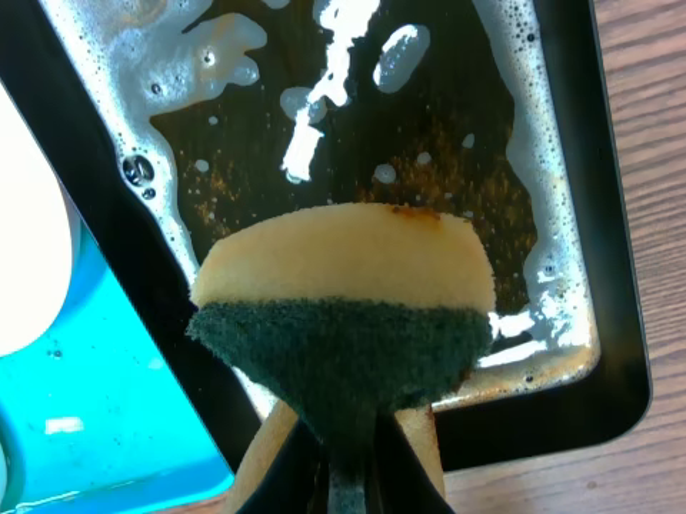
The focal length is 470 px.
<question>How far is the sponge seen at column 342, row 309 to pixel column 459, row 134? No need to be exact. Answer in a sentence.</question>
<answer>The real-world distance between the sponge seen at column 342, row 309 and pixel column 459, row 134 is approximately 130 millimetres.</answer>
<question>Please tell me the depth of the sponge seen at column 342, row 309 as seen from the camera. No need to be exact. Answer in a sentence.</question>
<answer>The camera depth at the sponge seen at column 342, row 309 is 75 millimetres.</answer>
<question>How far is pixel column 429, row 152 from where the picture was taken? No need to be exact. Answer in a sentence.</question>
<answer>Pixel column 429, row 152 has a depth from the camera of 186 millimetres.</answer>
